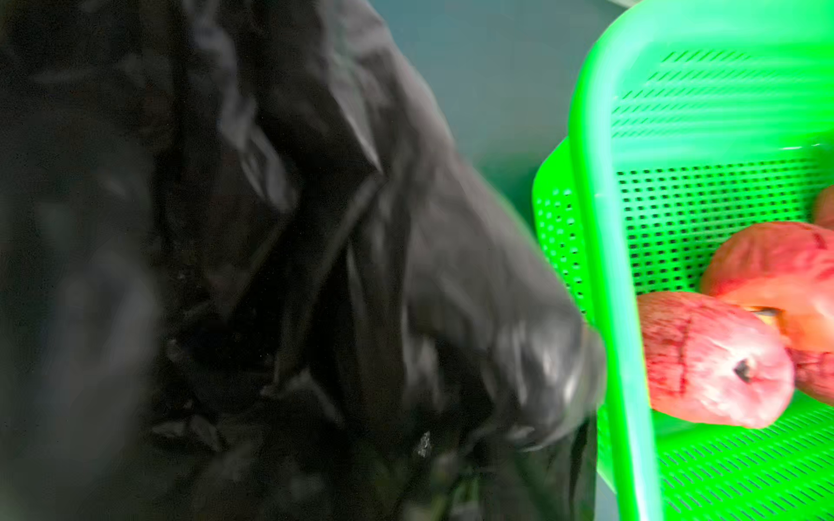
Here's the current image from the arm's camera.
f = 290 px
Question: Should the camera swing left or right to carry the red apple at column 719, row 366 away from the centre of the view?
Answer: left

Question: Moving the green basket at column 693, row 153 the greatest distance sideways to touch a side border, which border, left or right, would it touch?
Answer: left

